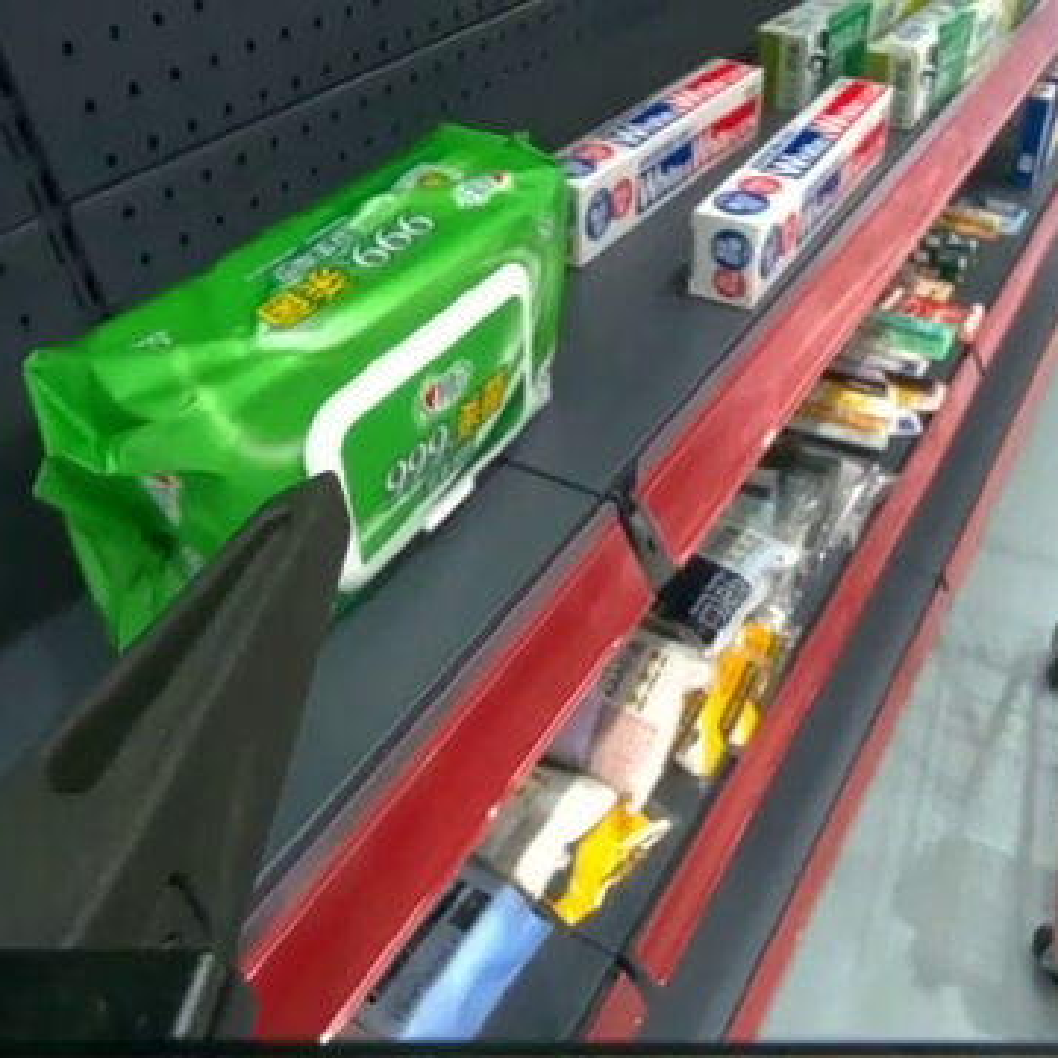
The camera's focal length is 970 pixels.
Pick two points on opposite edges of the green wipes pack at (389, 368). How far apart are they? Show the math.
Real size ≈ 18.9 cm
Opposite edges: (74, 542), (561, 275)
Size in the image = √((561 − 74)² + (542 − 275)²) = 555 px
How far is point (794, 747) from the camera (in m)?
1.211
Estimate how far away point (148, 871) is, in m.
0.076
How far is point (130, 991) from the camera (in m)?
0.063
